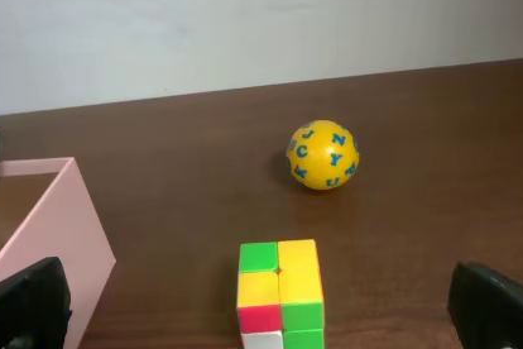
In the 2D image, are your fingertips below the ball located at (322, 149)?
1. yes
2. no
1. yes
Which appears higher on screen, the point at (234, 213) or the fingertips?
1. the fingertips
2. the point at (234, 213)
2. the point at (234, 213)
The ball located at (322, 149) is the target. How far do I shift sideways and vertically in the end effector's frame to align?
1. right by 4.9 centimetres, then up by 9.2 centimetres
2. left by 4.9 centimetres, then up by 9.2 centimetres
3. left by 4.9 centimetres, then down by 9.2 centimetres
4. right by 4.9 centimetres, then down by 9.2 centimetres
4. right by 4.9 centimetres, then down by 9.2 centimetres
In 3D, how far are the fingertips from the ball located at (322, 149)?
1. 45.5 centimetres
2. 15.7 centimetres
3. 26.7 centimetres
3. 26.7 centimetres
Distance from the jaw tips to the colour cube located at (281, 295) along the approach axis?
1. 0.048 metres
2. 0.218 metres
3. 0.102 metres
3. 0.102 metres
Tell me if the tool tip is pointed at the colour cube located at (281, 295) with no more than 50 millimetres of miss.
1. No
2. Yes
1. No
